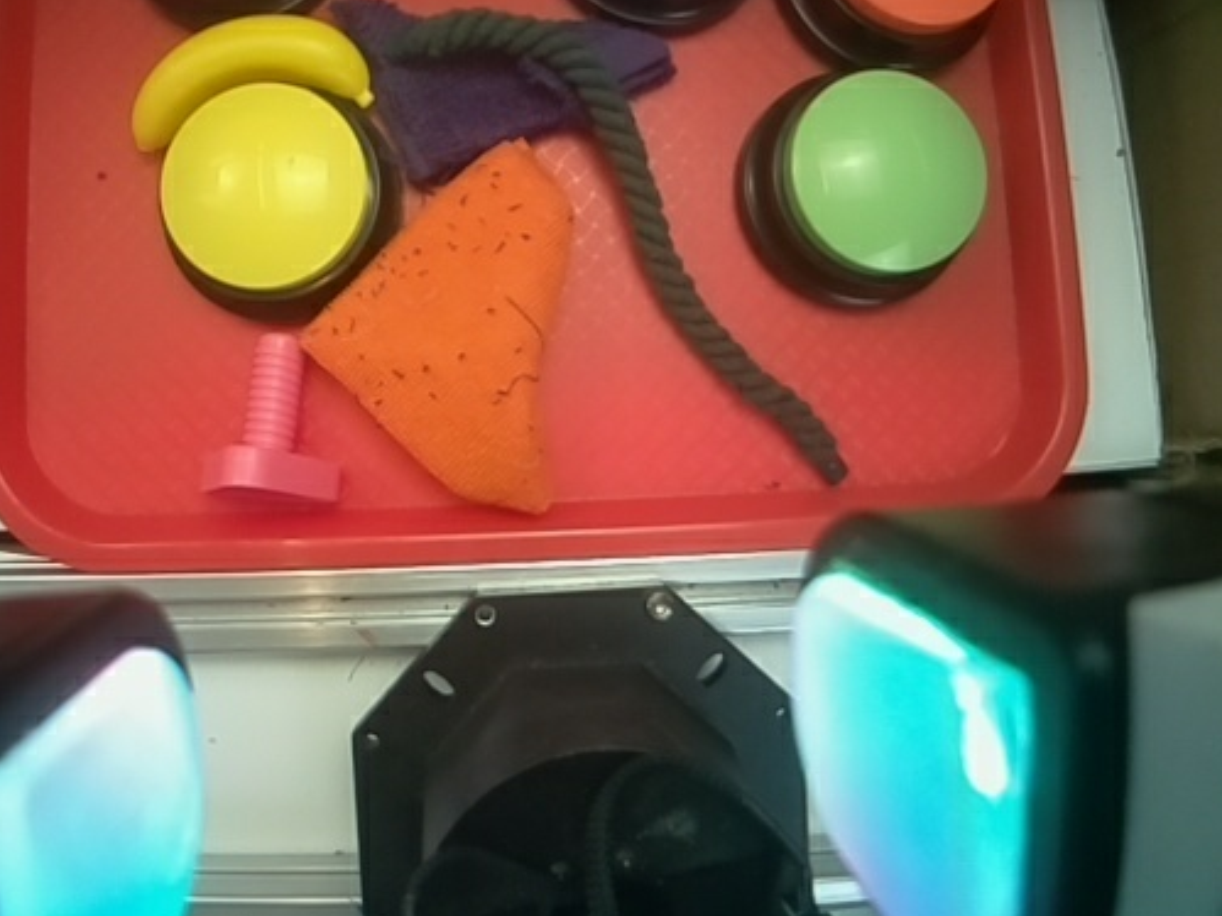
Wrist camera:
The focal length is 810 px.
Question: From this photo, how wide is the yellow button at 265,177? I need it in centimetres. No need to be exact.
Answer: 7 cm.

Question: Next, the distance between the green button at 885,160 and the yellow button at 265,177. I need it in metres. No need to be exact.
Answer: 0.21 m.

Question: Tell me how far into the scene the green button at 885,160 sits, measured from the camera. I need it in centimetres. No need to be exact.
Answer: 27 cm.

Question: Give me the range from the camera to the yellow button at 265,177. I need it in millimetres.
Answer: 267 mm.

